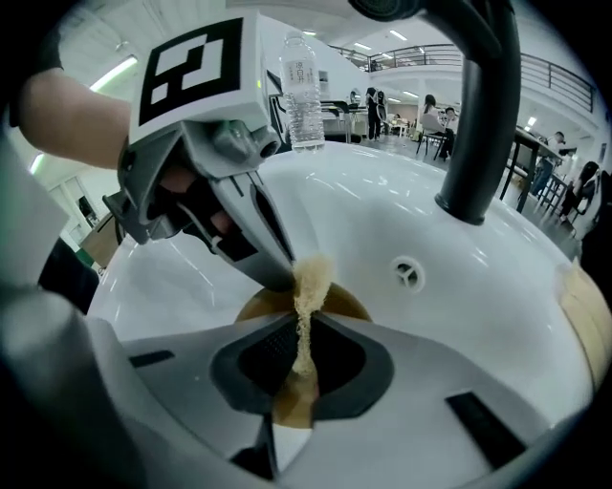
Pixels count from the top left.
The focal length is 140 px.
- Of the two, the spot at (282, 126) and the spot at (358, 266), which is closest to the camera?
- the spot at (358, 266)
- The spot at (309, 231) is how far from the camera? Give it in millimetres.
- about 201 mm
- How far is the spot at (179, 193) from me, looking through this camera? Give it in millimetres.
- about 64 mm
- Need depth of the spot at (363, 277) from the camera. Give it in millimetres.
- about 124 mm
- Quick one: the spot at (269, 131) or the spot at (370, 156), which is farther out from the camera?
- the spot at (370, 156)
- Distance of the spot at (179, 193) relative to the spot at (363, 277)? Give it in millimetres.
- about 151 mm
